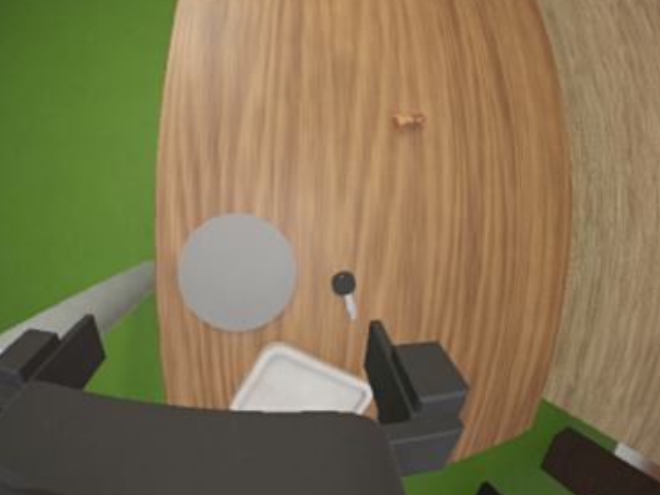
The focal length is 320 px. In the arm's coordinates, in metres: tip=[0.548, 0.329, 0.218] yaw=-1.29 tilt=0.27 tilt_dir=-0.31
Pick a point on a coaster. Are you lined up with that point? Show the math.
Coaster: at (236, 272)
Spot straight below the gripper: (230, 270)
Gap right in the picture ~ 0.005 m
Gap up in the picture ~ -0.001 m
Picture right, in the arm's axes = (cos(yaw), sin(yaw)) = (cos(-1.29), sin(-1.29)) = (0.277, -0.961)
Picture up, in the arm's axes = (-sin(yaw), cos(yaw)) = (0.961, 0.277)
Move = gap right * picture right + gap up * picture up = 0.005 * (0.277, -0.961) + (-0.001) * (0.961, 0.277) = (0.000, -0.005) m
New position = tip + move = (0.548, 0.329) + (0.000, -0.005) = (0.548, 0.324) m
Distance to move = sqrt(0.000**2 + (-0.005)**2) = 0.005 m
Lined up (within 0.02 m)? 0.005 < 0.02, so yes
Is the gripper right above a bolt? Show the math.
Bolt: at (409, 119)
Spot straight below the gripper: (230, 270)
Gap right in the picture ~ 0.168 m
Gap up in the picture ~ 0.140 m
Picture right, in the arm's axes = (cos(yaw), sin(yaw)) = (cos(-1.29), sin(-1.29)) = (0.277, -0.961)
Picture up, in the arm's axes = (-sin(yaw), cos(yaw)) = (0.961, 0.277)
Move = gap right * picture right + gap up * picture up = 0.168 * (0.277, -0.961) + 0.140 * (0.961, 0.277) = (0.181, -0.123) m
New position = tip + move = (0.548, 0.329) + (0.181, -0.123) = (0.729, 0.206) m
Distance to move = sqrt(0.181**2 + (-0.123)**2) = 0.219 m
Lined up (within 0.02 m)? 0.219 >= 0.02, so no
